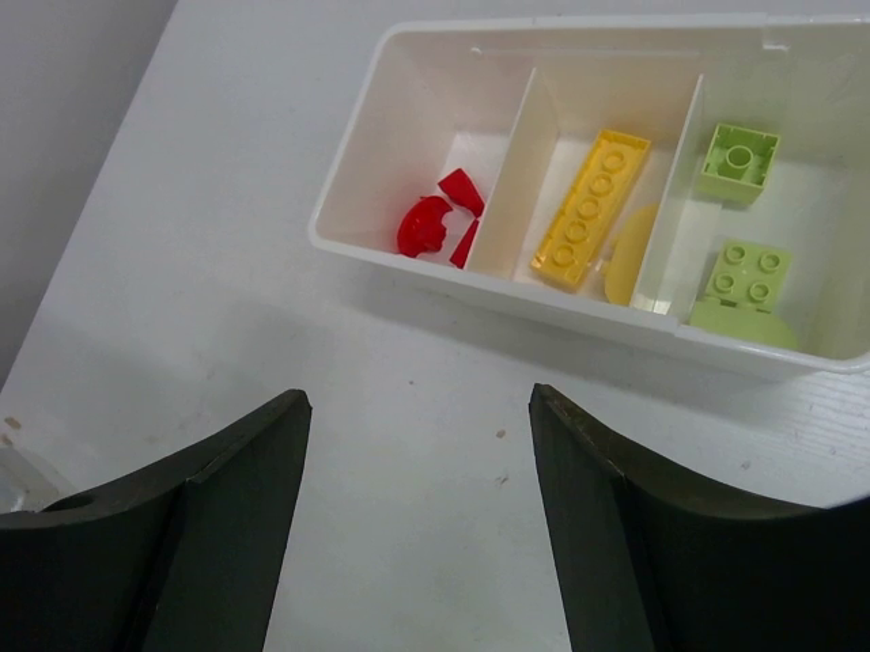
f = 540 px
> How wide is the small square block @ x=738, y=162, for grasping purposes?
Around 3.2 centimetres
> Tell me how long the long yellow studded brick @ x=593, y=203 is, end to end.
Around 9.8 centimetres
